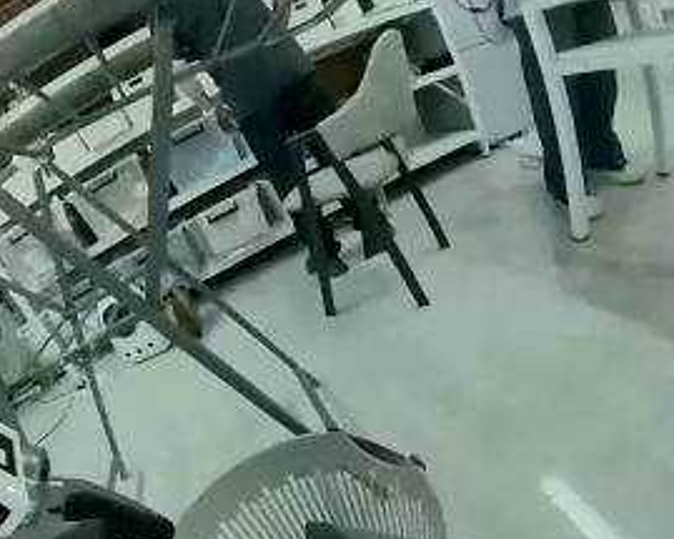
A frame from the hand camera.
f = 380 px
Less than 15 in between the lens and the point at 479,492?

No.

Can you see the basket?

Yes.

